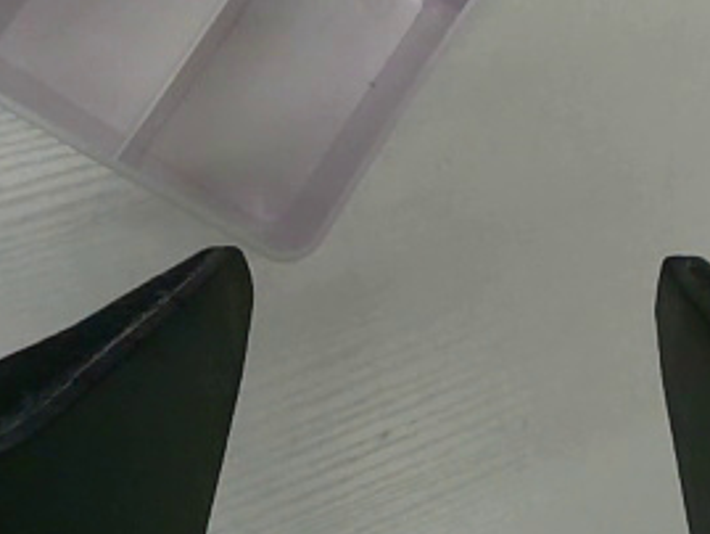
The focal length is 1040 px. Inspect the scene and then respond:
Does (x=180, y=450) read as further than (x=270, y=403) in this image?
No

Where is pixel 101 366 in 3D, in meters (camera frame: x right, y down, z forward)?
(-0.024, 0.009, 0.104)

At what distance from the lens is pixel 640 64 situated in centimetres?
32.7

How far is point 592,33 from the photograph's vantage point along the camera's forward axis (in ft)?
1.062

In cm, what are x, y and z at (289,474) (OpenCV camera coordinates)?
(-1.9, 6.1, 32.3)

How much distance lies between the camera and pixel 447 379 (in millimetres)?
328

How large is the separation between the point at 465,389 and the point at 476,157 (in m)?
0.073

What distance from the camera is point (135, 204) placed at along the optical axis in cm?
30.9

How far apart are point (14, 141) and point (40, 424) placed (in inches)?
8.99

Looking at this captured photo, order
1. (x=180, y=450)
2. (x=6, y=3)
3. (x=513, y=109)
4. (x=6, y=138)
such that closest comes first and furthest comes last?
(x=180, y=450)
(x=6, y=3)
(x=6, y=138)
(x=513, y=109)

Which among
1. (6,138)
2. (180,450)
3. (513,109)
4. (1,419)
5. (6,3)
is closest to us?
(1,419)

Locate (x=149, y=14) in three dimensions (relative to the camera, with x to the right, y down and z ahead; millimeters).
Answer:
(-58, -72, 299)

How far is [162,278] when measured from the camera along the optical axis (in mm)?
136

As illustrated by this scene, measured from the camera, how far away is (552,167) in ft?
1.070

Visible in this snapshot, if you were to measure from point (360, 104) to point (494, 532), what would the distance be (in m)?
0.142

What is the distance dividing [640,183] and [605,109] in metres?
0.027

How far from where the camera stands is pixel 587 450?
338 mm

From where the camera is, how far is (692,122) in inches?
13.07

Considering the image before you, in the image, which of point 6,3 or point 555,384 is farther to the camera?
point 555,384

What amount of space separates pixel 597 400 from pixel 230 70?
157 mm

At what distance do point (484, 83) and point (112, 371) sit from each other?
0.235 meters

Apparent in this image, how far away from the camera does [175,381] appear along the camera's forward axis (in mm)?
123

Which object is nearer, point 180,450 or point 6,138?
point 180,450
